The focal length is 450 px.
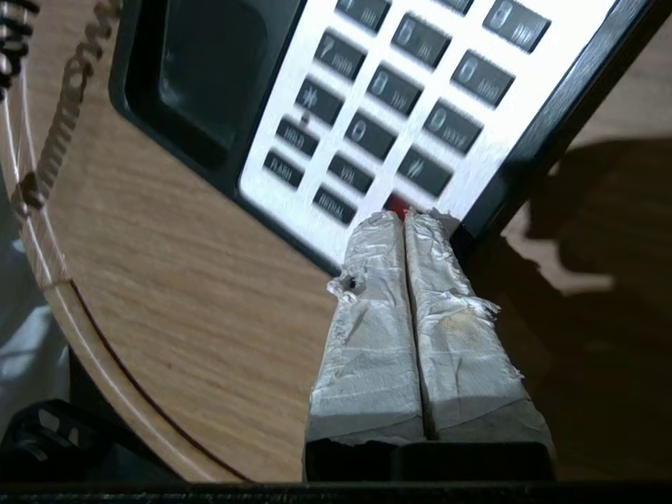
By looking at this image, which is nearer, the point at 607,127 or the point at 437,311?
the point at 437,311

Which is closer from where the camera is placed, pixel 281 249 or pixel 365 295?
pixel 365 295

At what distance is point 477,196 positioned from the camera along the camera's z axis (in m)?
0.12

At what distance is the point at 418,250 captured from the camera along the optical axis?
0.10 metres

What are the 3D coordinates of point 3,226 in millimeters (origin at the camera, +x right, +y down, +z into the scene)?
(-394, -30, 552)

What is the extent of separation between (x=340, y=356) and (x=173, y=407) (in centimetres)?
18.7

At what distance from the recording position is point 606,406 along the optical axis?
0.15 meters

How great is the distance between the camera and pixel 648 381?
14.4cm

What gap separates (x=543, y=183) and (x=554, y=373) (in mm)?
67

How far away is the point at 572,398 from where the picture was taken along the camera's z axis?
15.5 cm

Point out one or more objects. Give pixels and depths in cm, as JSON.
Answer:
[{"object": "counter", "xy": [191, 315], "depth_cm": 21.8}]

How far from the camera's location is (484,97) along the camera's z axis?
0.11m

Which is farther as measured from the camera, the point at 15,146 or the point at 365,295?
the point at 15,146

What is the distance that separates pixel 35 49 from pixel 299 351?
188mm

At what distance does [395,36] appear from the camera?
0.374 ft

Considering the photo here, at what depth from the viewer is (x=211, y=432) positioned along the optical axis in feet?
0.75

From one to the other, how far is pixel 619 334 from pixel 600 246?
31mm

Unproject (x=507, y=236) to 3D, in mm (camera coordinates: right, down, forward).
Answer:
(60, -5, 154)
